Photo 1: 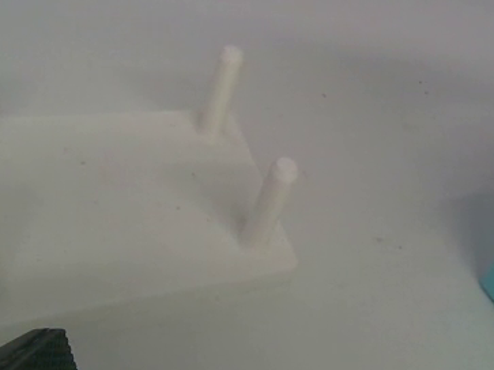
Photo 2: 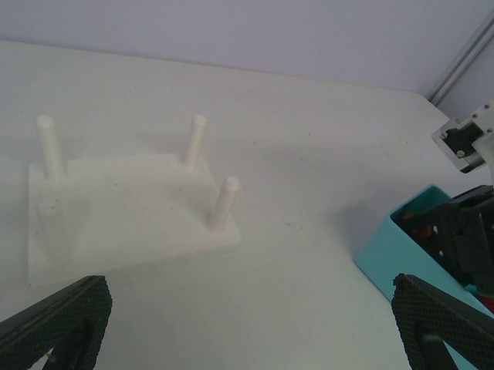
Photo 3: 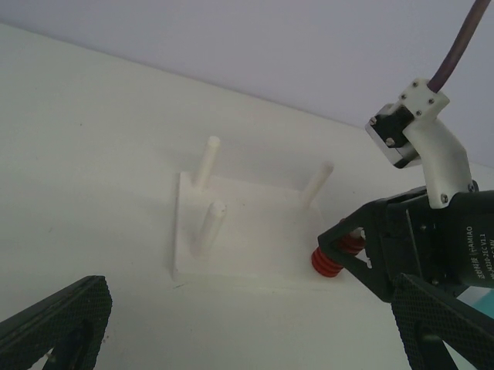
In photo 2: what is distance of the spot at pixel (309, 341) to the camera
23.5 centimeters
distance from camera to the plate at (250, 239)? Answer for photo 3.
28.1 centimeters
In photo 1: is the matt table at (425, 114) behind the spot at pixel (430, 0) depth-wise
No
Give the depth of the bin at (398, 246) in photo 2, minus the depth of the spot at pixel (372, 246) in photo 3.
5.4 centimeters
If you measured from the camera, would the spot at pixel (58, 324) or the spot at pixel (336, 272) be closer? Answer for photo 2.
The spot at pixel (58, 324)
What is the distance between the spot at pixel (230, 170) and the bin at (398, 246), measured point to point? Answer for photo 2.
18.5 centimeters
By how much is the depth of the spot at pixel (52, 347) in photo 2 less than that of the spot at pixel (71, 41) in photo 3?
37.9 centimeters
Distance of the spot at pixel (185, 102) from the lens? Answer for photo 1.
35.2 centimeters
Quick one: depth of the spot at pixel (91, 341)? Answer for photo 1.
24.0 centimeters
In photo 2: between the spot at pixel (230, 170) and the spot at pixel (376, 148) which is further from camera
The spot at pixel (376, 148)
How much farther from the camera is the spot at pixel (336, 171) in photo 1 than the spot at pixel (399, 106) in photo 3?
15.8 centimeters
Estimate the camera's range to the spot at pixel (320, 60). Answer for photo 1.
42.3 centimeters
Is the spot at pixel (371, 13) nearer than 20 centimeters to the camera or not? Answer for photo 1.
No
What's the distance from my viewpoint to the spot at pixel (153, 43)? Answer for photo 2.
45.4 centimeters
